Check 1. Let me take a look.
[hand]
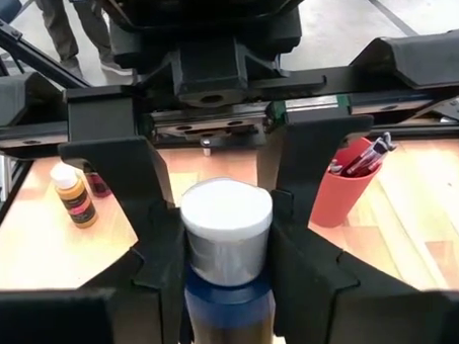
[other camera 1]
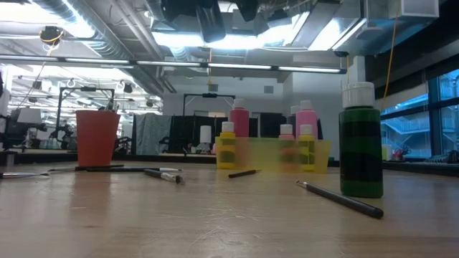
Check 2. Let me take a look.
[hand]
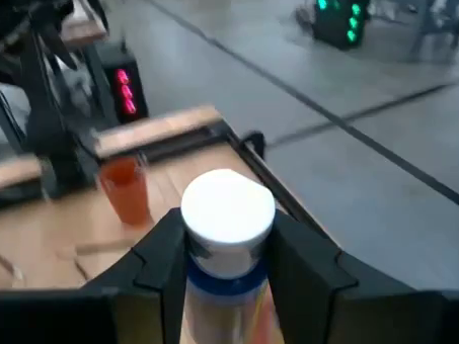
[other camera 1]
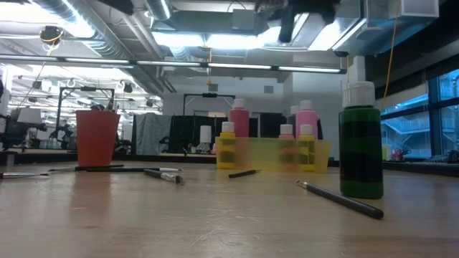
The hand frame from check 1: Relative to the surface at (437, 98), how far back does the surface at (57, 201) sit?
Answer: 13.7 inches
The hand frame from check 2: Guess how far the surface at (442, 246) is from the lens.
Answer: 61.0 inches
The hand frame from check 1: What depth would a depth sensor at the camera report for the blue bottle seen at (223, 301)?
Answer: 3.6 inches
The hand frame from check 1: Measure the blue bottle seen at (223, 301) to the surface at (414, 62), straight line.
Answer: 3.4 inches
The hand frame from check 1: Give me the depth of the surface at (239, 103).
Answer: 4.5 inches
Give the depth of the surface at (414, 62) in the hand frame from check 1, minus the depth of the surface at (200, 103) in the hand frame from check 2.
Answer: -102.3 inches
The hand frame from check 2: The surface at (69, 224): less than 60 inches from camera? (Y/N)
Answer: Y
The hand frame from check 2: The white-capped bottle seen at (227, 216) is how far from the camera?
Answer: 3.6 inches
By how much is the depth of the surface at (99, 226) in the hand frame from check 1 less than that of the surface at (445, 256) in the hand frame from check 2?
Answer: 42.4 inches
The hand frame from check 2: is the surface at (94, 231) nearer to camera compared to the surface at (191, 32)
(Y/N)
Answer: Y
